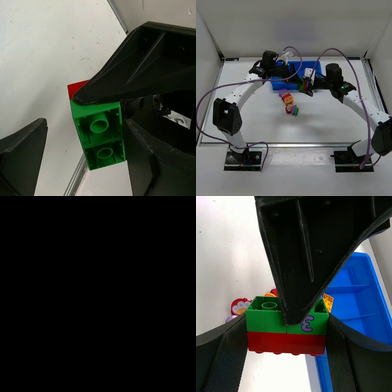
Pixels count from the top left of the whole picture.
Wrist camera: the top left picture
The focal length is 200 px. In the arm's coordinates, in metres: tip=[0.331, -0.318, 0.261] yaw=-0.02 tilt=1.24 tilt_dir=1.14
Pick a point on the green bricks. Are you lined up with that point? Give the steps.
Green bricks: pixel (100, 135)
Spot straight below the gripper: (84, 123)
Offset right in the image ≈ 0.008 m
Offset up in the image ≈ -0.009 m
Image right, in the arm's axes = (cos(yaw), sin(yaw)) = (cos(-0.02), sin(-0.02)) = (1.000, -0.020)
Image up, in the arm's axes = (-sin(yaw), cos(yaw)) = (0.020, 1.000)
Move = offset right × image right + offset up × image up = 0.008 × (1.000, -0.020) + (-0.009) × (0.020, 1.000) = (0.008, -0.009) m
Target = tip + move = (0.331, -0.318) + (0.008, -0.009) = (0.339, -0.327) m
Length of the move = √(0.008² + (-0.009)²) = 0.012 m
Lined up (within 0.02 m)? 0.012 < 0.02, so yes
